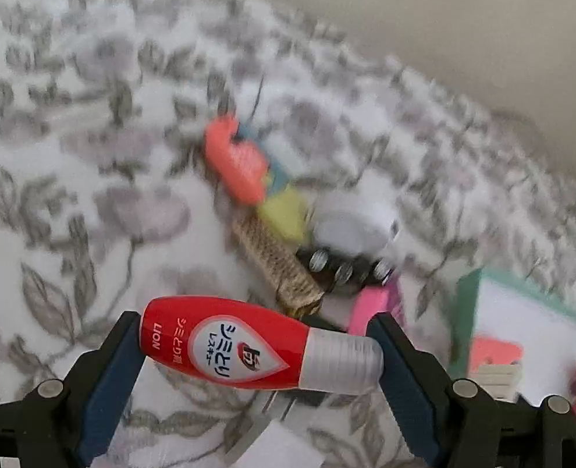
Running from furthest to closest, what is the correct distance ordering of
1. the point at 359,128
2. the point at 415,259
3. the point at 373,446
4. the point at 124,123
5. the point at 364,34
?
the point at 364,34 > the point at 359,128 > the point at 415,259 > the point at 124,123 > the point at 373,446

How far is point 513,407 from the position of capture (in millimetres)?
68

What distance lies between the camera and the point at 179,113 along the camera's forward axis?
0.271 meters

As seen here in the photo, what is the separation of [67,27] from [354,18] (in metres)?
0.347

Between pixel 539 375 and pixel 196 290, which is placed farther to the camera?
pixel 539 375

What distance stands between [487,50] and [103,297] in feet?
1.656

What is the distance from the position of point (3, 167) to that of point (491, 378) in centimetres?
39.9

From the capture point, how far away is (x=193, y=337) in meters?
0.097

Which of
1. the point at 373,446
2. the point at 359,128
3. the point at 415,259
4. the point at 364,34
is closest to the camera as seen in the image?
the point at 373,446

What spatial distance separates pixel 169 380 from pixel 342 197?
0.520 ft

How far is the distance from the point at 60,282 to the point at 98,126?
0.421 ft

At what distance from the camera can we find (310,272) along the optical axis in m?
0.217

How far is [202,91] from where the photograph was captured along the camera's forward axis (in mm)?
287

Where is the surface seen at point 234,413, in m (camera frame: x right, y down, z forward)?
(-0.030, 0.109, 0.195)

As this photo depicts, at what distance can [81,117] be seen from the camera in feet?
0.800

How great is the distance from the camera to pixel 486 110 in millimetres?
446

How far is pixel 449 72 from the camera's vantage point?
16.53 inches

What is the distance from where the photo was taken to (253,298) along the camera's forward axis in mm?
229

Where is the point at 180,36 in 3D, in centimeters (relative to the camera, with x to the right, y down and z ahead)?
(-10.5, -20.1, 31.2)

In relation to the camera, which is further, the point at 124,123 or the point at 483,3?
the point at 483,3

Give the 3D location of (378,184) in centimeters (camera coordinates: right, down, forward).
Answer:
(7.8, -4.2, 29.9)

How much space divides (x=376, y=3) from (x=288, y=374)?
0.443 m

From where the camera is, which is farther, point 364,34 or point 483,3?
point 364,34
